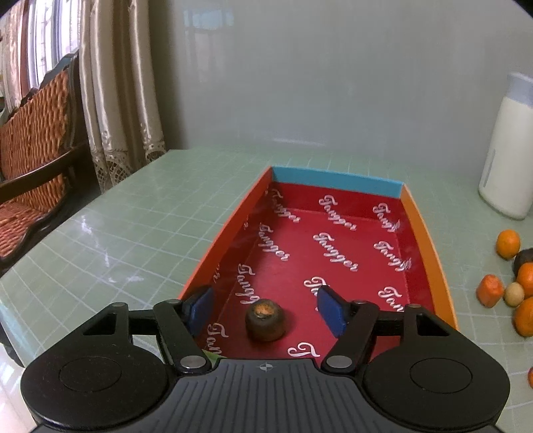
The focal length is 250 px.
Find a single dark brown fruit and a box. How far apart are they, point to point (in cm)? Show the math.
Single dark brown fruit: at (265, 320), depth ≈ 15.9 cm
Box: at (429, 253), depth ≈ 16.9 cm
Offset across the image ≈ 13.9 cm
Depth offset = 16.9 − 15.9 = 1.0 cm
Straight-line distance = √(offset across the image² + depth offset²) = √(13.9² + 1.0²) = 13.9 cm
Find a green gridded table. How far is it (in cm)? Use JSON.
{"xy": [116, 233], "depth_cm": 28.6}
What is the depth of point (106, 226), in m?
0.300
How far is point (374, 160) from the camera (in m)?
0.476
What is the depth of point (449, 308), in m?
0.118
